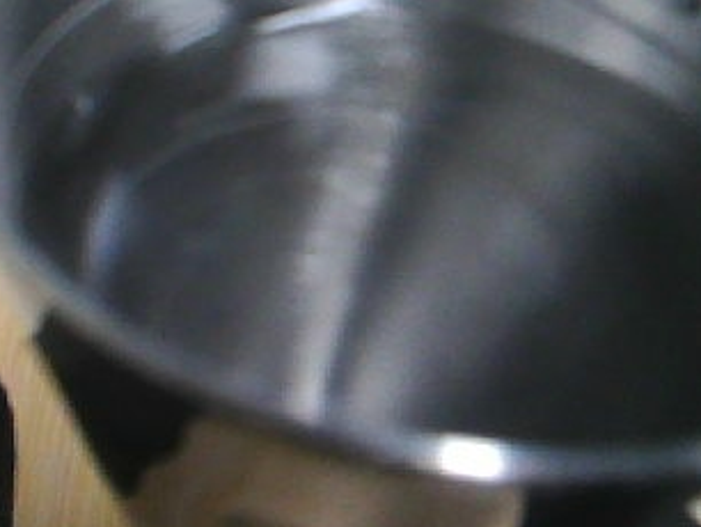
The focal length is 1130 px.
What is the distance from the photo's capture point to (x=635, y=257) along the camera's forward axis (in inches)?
4.14

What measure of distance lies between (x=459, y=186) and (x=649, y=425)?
0.03 meters

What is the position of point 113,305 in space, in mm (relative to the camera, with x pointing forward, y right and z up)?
(113, -24, -4)

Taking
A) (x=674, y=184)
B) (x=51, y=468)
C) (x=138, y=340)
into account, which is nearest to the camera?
(x=138, y=340)

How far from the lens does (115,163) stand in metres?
0.10

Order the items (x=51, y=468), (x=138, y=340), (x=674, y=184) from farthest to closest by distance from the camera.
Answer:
1. (x=51, y=468)
2. (x=674, y=184)
3. (x=138, y=340)

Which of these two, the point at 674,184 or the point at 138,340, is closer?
the point at 138,340

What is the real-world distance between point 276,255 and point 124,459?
0.04m

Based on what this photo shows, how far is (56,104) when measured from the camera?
0.315ft

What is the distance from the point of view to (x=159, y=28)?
0.10m

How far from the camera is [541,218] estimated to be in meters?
0.11

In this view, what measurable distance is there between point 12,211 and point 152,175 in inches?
0.75

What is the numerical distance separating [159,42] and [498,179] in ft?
0.12

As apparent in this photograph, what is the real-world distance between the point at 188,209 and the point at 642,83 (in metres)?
0.04

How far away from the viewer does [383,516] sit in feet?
0.22

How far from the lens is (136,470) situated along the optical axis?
76 mm

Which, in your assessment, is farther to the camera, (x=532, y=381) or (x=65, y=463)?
(x=65, y=463)

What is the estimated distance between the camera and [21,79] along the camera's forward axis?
0.09m

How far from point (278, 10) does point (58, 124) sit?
24 millimetres

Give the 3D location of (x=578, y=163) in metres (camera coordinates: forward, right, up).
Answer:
(0.107, 0.021, 0.009)

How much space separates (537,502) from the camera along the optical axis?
71mm

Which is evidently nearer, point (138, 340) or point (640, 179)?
point (138, 340)

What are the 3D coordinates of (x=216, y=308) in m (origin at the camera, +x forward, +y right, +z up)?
(0.115, -0.014, -0.005)
